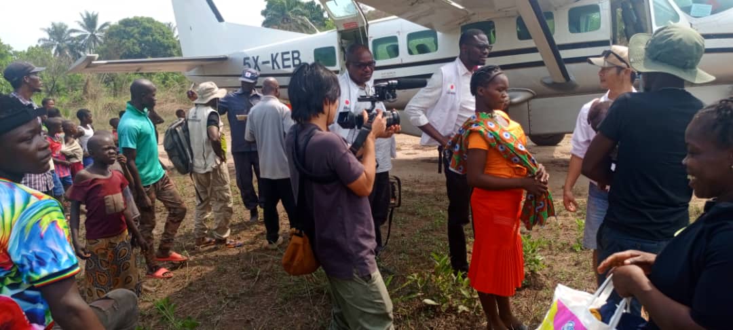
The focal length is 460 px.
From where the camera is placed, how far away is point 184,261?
4578 mm

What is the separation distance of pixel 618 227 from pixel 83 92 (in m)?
28.7

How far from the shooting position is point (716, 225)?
1.16m

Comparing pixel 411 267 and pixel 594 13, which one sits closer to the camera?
pixel 411 267

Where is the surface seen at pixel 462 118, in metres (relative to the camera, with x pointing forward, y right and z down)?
(3.89, 0.81, -0.39)

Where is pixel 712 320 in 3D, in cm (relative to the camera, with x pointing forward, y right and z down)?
(111, 84, 37)

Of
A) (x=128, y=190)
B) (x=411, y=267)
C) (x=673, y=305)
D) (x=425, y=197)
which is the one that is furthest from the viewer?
(x=425, y=197)

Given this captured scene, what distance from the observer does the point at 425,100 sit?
3.85 metres

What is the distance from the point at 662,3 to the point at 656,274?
6.76m

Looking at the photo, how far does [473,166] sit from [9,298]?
2.14 metres

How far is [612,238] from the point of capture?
2.22m

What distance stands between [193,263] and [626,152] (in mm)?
3990

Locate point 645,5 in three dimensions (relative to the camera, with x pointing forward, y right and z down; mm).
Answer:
(6535, 3982, -2269)

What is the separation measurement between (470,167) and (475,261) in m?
0.59

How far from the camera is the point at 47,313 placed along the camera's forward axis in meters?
1.57

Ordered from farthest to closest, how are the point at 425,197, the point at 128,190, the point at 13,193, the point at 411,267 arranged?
the point at 425,197 → the point at 411,267 → the point at 128,190 → the point at 13,193

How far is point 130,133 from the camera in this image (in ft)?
12.5

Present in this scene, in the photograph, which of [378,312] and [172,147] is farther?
[172,147]

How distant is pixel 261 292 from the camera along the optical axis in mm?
3883

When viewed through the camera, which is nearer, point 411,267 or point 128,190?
point 128,190

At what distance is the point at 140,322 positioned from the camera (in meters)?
3.50

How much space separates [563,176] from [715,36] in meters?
2.80

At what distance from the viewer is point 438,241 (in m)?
4.79
